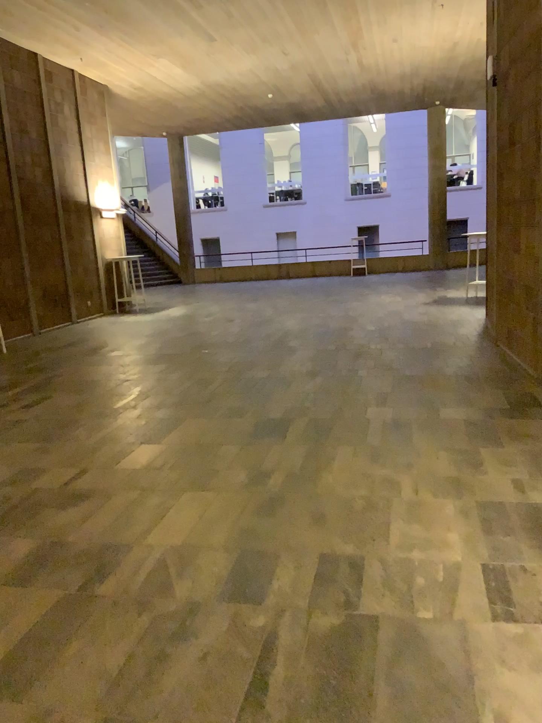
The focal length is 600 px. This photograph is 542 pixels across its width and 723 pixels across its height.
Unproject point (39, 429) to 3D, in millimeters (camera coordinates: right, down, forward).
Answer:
(-1834, 603, 4793)

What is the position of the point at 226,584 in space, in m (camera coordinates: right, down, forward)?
(-0.18, 0.95, 2.49)

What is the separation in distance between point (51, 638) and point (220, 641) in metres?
0.64

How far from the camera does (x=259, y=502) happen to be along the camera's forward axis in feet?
10.6

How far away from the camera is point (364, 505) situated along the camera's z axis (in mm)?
3121

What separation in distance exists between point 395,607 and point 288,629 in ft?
1.37

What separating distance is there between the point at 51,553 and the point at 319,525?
1282 millimetres

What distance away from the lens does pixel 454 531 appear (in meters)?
2.80

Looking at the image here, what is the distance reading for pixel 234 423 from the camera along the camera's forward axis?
4680mm

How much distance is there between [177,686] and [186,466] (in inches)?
77.3

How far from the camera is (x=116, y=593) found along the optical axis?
2486mm

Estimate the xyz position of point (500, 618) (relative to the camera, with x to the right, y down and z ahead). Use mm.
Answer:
(826, 951, 2162)

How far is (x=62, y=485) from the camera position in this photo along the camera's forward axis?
3.65 metres

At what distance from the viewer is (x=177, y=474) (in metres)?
3.72

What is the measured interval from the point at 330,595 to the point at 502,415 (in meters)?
2.53

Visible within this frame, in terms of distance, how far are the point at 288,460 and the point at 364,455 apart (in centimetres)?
49

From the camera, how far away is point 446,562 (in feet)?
8.36

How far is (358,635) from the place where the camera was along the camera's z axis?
83.5 inches
